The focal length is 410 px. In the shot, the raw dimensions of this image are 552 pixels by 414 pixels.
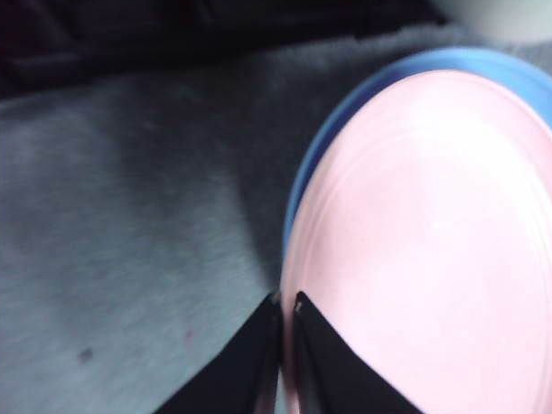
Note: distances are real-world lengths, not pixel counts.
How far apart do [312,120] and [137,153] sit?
0.285ft

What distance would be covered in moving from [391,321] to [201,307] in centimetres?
8.8

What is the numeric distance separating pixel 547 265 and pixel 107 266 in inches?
8.65

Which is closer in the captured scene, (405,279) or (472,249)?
(405,279)

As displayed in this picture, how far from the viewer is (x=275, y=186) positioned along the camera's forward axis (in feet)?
0.674

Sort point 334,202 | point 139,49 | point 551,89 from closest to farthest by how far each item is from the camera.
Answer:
point 334,202
point 139,49
point 551,89

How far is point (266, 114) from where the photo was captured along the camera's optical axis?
0.206 meters

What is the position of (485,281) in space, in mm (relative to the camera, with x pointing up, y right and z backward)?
(-36, 101, -196)

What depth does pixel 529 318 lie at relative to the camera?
0.682ft

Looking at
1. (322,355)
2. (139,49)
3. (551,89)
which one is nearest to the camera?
(322,355)

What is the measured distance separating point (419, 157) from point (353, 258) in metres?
0.056

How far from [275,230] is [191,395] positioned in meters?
0.133

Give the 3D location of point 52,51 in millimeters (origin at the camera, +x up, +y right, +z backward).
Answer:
(61, -86, -162)

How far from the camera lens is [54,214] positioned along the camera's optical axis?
0.598 ft

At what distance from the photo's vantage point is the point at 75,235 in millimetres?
184

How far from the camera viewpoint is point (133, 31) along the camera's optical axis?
178 millimetres

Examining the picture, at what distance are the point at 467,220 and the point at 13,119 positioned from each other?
20.7cm

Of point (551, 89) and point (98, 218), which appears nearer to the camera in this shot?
point (98, 218)

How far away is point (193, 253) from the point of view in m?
0.195

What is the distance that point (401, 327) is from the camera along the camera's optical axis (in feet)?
0.555

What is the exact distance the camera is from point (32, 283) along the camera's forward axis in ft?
0.589

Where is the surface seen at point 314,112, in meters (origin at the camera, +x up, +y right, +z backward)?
(0.049, 0.020, -0.212)
